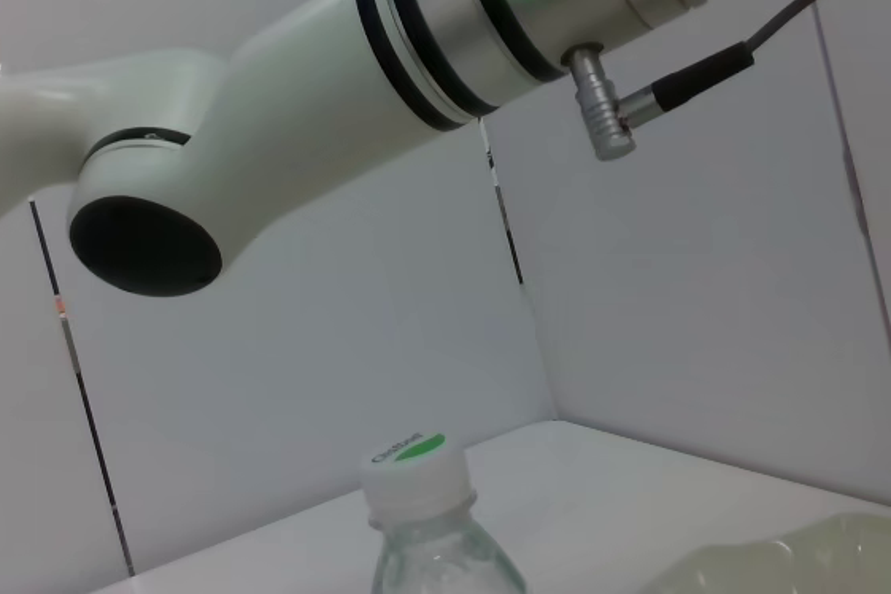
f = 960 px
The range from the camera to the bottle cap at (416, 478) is 27.1 centimeters.
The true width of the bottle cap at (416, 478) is 3.1 centimeters.
